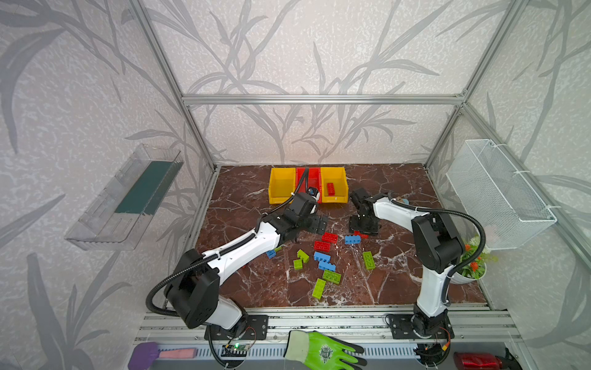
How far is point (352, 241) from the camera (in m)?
0.936
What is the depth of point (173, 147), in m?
0.946
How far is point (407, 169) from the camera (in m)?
1.221
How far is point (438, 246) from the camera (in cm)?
52.0
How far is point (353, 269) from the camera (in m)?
0.880
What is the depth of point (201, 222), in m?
1.026
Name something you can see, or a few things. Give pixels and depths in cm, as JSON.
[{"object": "red lego brick", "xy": [324, 246], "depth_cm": 91.8}, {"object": "blue lego brick", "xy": [325, 265], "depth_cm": 86.3}, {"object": "small green lego brick", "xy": [297, 264], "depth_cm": 87.4}, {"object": "blue lego brick", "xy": [353, 239], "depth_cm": 93.5}, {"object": "green lego brick", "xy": [300, 254], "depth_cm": 88.9}, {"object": "green lego brick", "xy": [369, 261], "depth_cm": 88.3}]
